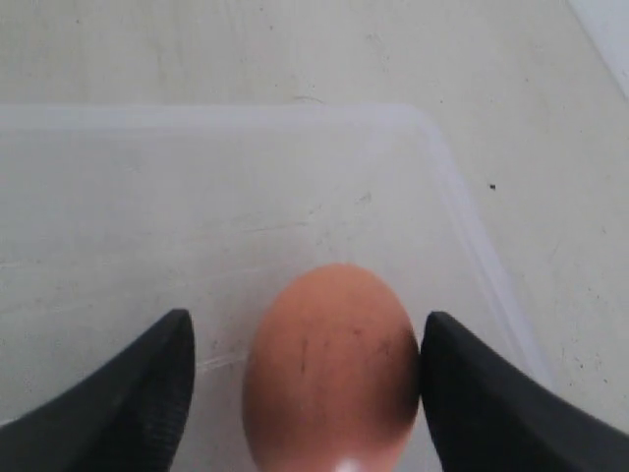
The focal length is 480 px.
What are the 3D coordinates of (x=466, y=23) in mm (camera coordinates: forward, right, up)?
(291, 91, 115)

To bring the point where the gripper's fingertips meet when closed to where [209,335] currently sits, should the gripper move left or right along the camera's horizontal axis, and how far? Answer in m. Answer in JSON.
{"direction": "left", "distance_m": 0.030}

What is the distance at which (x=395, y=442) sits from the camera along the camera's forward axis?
105 mm

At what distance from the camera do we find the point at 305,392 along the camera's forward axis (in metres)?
0.101

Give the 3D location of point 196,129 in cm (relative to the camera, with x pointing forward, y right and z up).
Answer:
(17.3, -4.2, 3.1)

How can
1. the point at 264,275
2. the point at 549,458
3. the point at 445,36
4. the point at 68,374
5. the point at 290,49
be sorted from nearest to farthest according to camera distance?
the point at 549,458 < the point at 68,374 < the point at 264,275 < the point at 290,49 < the point at 445,36

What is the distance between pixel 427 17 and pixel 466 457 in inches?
9.53

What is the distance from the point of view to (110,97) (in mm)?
164

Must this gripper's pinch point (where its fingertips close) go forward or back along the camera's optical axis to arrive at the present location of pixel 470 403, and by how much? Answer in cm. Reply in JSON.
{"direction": "back", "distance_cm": 2.8}

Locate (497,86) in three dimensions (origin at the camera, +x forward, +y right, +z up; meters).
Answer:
(0.275, 0.104, 0.074)

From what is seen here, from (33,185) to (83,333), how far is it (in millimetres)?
46

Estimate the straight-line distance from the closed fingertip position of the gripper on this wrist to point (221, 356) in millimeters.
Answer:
35

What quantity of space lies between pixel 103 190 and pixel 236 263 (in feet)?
0.151

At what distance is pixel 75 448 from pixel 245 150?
127 mm

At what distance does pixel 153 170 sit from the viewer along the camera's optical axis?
0.158m

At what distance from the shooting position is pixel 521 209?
0.767 ft

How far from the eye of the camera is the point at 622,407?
20.4 centimetres

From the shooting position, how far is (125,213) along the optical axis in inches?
5.82

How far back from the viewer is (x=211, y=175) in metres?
0.167

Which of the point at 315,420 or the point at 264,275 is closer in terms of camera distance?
the point at 315,420

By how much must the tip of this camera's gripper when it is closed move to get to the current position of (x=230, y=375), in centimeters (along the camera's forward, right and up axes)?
(2.0, -2.3, -1.4)

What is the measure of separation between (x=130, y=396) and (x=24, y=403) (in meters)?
0.055

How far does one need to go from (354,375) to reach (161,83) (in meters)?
0.126

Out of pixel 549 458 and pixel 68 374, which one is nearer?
pixel 549 458

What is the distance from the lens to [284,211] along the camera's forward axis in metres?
0.173

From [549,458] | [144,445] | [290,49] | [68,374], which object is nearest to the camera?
[549,458]

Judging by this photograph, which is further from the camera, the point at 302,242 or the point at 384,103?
the point at 384,103
